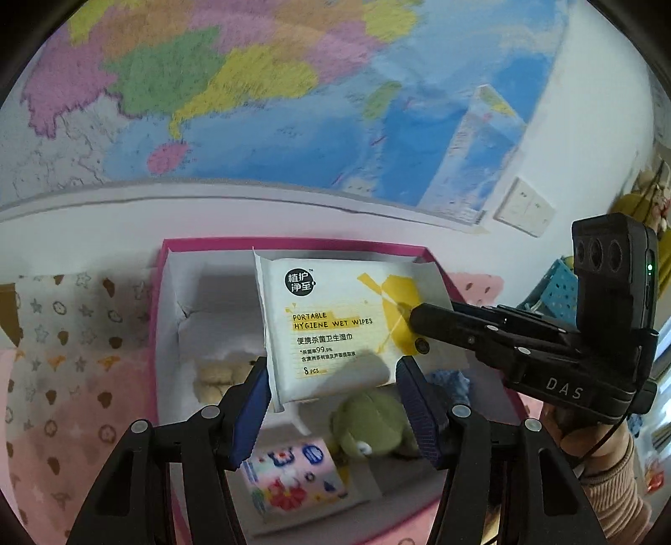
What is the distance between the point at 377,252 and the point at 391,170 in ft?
0.30

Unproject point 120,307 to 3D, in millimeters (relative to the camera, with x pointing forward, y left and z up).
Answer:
(201, 228, -14)

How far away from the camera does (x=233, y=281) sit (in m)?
0.24

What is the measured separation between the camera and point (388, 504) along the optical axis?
16.2 centimetres

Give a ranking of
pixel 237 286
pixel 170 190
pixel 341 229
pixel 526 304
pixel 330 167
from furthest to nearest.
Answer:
pixel 526 304, pixel 341 229, pixel 237 286, pixel 330 167, pixel 170 190

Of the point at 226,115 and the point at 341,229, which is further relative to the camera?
the point at 341,229

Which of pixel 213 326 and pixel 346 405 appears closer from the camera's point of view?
pixel 346 405

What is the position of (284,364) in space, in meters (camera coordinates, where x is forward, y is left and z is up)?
(0.114, 0.024, -0.032)

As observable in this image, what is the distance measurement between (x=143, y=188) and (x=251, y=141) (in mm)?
105

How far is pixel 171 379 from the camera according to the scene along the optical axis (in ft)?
0.55

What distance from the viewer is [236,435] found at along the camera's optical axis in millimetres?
66

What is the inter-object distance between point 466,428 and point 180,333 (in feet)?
0.86

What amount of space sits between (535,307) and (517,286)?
22.9 centimetres

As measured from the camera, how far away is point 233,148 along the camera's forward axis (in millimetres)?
175

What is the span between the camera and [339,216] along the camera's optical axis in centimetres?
27.2

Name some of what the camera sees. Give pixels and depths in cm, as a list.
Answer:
- open box (294, 242): 23.4 cm
- floral tissue pack (289, 478): 15.3 cm
- green plush (369, 424): 18.3 cm
- wipes pack (327, 319): 13.0 cm

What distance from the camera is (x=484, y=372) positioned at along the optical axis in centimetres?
23.8

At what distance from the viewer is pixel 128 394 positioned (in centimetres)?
17.6
